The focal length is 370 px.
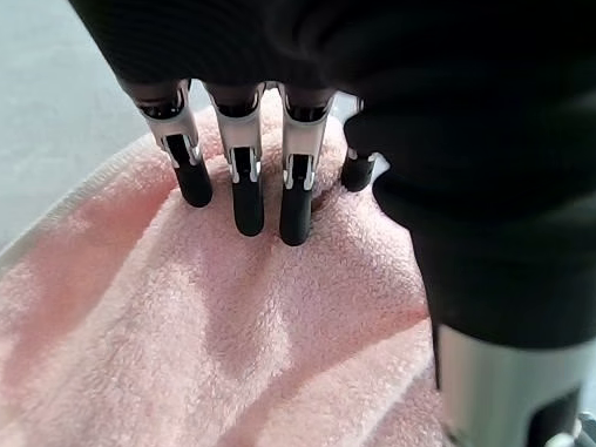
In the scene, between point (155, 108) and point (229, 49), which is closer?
point (229, 49)

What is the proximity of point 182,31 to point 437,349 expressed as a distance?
0.087 metres

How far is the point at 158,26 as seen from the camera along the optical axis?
0.208ft

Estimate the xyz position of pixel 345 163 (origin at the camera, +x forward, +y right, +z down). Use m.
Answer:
(0.177, 0.022, -0.028)

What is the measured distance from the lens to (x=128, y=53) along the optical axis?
79 millimetres

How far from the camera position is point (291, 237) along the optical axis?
165 millimetres

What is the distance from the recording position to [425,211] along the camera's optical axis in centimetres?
6.5

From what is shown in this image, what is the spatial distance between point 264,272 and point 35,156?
157mm

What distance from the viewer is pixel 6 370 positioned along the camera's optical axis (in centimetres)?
16.2

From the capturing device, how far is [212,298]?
0.536 ft

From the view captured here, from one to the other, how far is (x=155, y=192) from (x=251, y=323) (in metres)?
0.077

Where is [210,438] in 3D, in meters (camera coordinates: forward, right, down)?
(0.148, -0.038, 0.093)

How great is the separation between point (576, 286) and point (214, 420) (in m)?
0.145

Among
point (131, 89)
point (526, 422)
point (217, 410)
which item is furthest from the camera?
point (217, 410)

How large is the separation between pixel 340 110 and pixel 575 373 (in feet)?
0.491

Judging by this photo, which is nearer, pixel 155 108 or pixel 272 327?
pixel 155 108

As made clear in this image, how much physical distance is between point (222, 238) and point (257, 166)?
0.042m

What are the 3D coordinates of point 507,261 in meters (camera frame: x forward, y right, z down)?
(0.053, 0.030, 0.005)

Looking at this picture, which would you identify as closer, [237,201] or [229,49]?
[229,49]

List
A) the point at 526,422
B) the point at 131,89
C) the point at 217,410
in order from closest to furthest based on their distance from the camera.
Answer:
1. the point at 526,422
2. the point at 131,89
3. the point at 217,410

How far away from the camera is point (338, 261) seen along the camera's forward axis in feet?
0.566

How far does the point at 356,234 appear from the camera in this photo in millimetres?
174

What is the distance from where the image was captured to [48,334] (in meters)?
0.165
